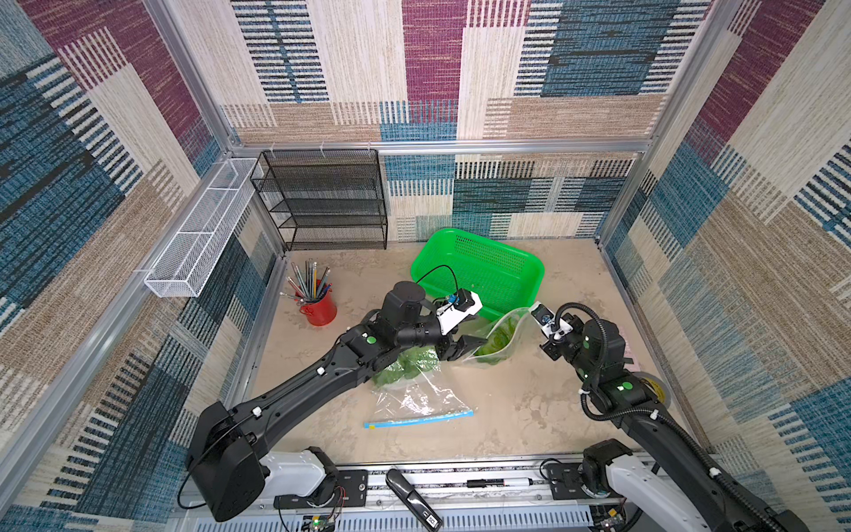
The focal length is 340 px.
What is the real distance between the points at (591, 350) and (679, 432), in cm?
16.5
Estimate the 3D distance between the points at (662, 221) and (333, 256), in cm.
103.5
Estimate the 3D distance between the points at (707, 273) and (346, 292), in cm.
98.4
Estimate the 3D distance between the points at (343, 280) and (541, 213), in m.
0.735
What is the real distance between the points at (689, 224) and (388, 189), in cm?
84.4
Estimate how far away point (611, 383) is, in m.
0.589
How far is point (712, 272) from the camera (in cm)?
78.3
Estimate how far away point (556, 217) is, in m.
1.196
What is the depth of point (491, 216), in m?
1.190
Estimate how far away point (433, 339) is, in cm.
62.5
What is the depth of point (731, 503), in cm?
42.5
